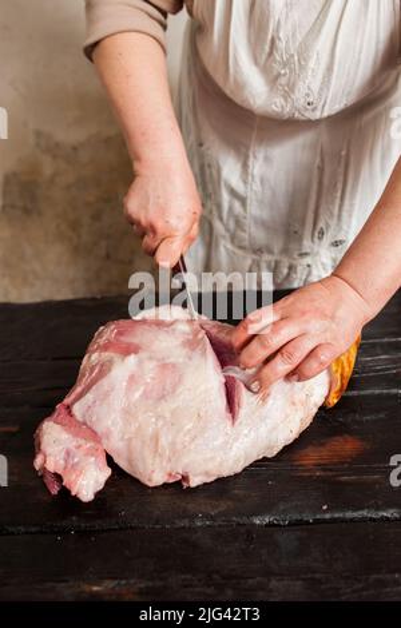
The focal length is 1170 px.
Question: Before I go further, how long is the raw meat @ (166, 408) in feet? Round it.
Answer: 1 ft.

